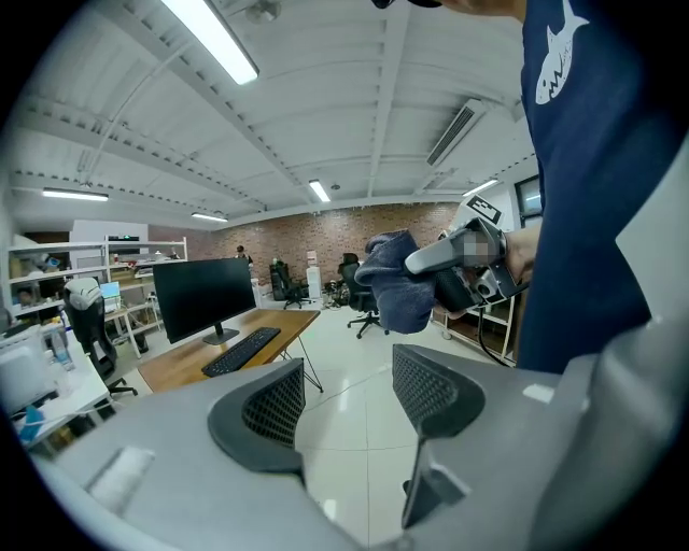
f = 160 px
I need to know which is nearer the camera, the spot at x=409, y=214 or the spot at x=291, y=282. Should be the spot at x=291, y=282.
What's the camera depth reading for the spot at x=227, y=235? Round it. Somewhere near 4.8 m.
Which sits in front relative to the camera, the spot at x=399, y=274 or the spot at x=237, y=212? I'd say the spot at x=399, y=274.
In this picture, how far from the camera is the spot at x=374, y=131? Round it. Looks like 2.0 m.
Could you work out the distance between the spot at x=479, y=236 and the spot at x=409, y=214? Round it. About 4.9 m apart.
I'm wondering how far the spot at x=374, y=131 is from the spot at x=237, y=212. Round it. Roughly 4.7 m in a straight line.
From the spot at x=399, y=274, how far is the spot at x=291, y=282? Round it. Around 3.8 m.
